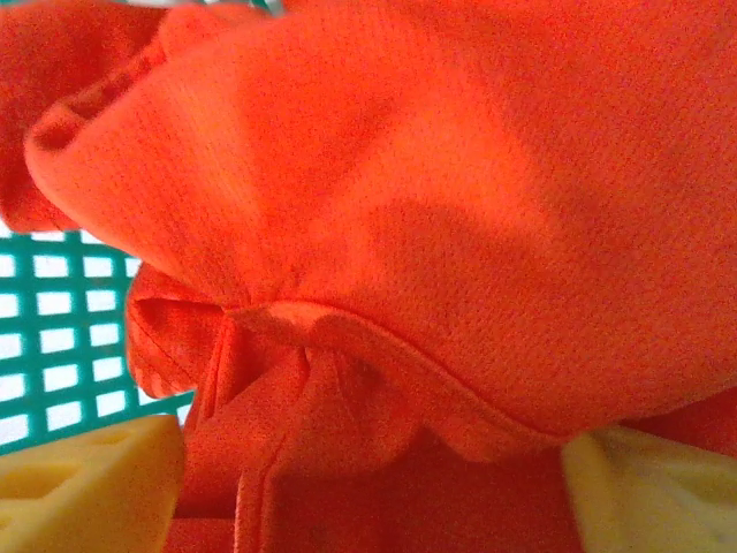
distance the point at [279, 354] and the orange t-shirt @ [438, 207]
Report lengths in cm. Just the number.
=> 6.9
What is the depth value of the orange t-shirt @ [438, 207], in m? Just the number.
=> 0.073
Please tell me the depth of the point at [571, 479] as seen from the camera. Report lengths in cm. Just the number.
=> 8.9
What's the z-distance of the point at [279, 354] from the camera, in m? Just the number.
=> 0.123
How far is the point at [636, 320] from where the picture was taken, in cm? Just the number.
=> 6.3
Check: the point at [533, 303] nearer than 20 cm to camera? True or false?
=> true
